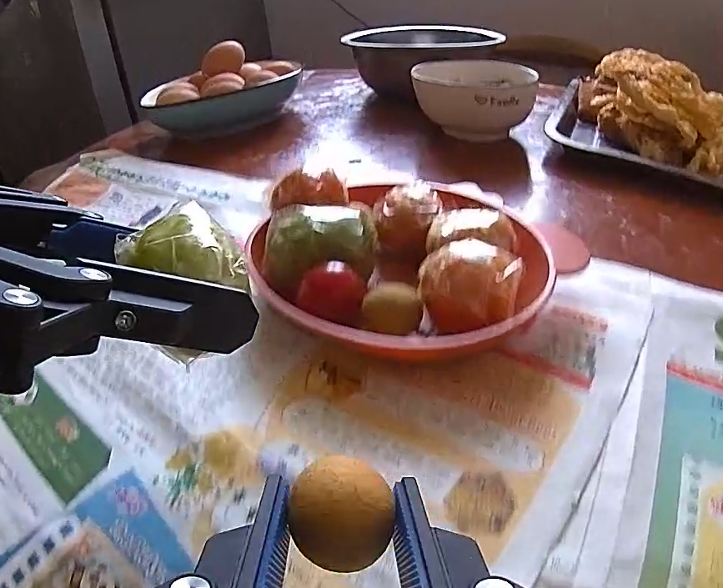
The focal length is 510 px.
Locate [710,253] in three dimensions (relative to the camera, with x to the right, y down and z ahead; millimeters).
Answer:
(229, -35, 280)

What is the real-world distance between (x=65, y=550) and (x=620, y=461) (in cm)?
21.4

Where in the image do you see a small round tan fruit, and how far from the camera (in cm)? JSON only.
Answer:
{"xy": [343, 523], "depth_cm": 10.1}

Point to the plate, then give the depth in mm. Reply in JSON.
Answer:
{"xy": [539, 294], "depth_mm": 211}

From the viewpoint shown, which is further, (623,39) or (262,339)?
(623,39)

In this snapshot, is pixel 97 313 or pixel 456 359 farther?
pixel 456 359

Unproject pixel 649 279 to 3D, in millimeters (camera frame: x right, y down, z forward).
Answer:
(160, -13, 253)

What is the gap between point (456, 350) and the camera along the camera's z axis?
0.624 ft

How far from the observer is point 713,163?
335 mm

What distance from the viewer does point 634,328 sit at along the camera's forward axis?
0.22 meters

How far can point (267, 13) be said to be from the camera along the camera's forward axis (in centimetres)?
123.7

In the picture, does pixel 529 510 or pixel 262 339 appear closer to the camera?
pixel 529 510

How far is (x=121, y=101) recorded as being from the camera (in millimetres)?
850

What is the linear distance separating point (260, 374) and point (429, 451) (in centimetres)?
8.3

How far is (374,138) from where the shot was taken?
45.7cm

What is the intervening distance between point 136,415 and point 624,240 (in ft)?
0.96

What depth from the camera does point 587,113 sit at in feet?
1.59

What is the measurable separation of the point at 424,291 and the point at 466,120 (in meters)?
0.25

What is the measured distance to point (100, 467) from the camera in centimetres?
18.3
